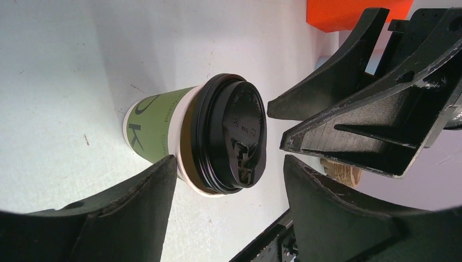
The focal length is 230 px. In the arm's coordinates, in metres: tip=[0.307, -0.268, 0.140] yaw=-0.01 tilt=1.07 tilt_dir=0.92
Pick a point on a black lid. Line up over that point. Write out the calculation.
Black lid: pixel (228, 128)
Where the gripper would land: (229, 159)
Offset right in the picture ≈ 0.000 m
Offset up in the picture ≈ 0.020 m
Picture right, in the arm's axes = (cos(yaw), sin(yaw)) = (cos(-0.01), sin(-0.01)) = (1.000, -0.010)
Picture up, in the arm's axes = (-sin(yaw), cos(yaw)) = (0.010, 1.000)
Move = offset right × picture right + offset up × picture up = 0.000 × (1.000, -0.010) + 0.020 × (0.010, 1.000) = (0.000, 0.020) m
Target = tip + move = (0.307, -0.268) + (0.000, 0.020) = (0.307, -0.248) m
Length of the move = √(0.000² + 0.020²) = 0.02000 m
Lined up before the move (within 0.02 m)? 0.02000 ≥ 0.02, so no
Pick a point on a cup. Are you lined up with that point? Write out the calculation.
Cup: pixel (199, 123)
Where the gripper would land: (229, 159)
Offset right in the picture ≈ -0.017 m
Offset up in the picture ≈ 0.024 m
Picture right, in the arm's axes = (cos(yaw), sin(yaw)) = (cos(-0.01), sin(-0.01)) = (1.000, -0.010)
Picture up, in the arm's axes = (-sin(yaw), cos(yaw)) = (0.010, 1.000)
Move = offset right × picture right + offset up × picture up = -0.017 × (1.000, -0.010) + 0.024 × (0.010, 1.000) = (-0.017, 0.024) m
Target = tip + move = (0.307, -0.268) + (-0.017, 0.024) = (0.290, -0.244) m
Length of the move = √((-0.017)² + 0.024²) = 0.029 m
Lined up (within 0.02 m)? 0.029 ≥ 0.02, so no
